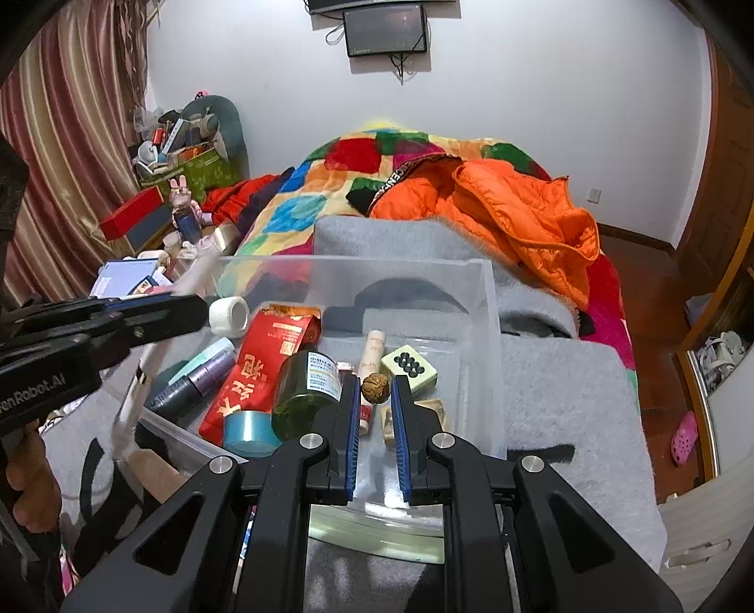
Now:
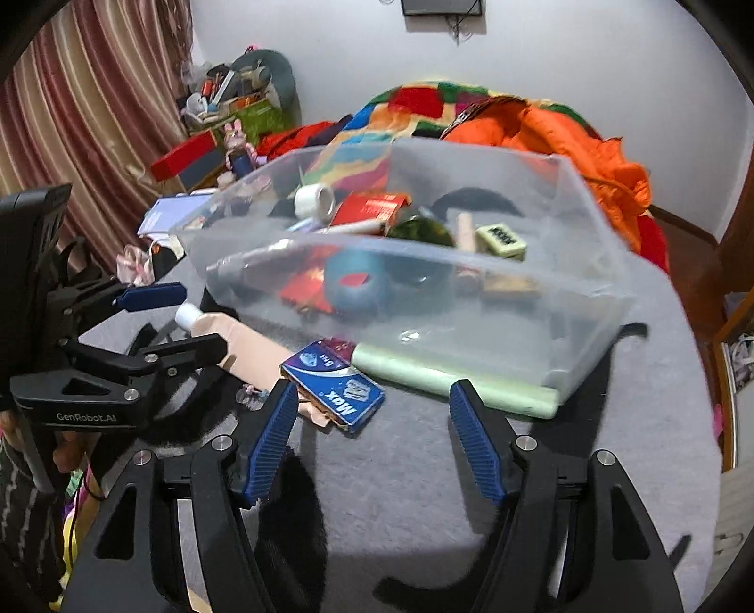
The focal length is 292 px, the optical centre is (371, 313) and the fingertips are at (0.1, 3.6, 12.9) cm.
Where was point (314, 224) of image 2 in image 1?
[226, 348]
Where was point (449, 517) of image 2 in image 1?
out of view
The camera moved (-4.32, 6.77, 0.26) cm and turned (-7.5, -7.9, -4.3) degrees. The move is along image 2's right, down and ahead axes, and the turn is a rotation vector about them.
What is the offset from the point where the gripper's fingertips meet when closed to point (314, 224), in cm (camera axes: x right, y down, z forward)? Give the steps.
Match in image 1: (226, 348)
Lens distortion: too large to triangulate
Estimated depth: about 24.7 cm
Right of the camera: about -5.0 cm
Down from the camera: about -7.9 cm
Offset = (right, down, depth) - fingertips = (-5.0, -7.9, 24.7) - (0.1, 3.6, 12.9) = (-5.1, -11.5, 11.8) cm
Between the fingers? no
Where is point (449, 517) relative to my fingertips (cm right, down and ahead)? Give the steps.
Match in image 1: out of view, so can't triangulate
Estimated depth: about 9.9 cm
Right of the camera: about 3.3 cm
Down from the camera: about 8.7 cm
Offset = (right, down, depth) - fingertips = (3.3, 8.7, 9.9) - (0.1, 3.6, 12.9) = (3.2, 5.1, -3.0) cm
Between the fingers? no
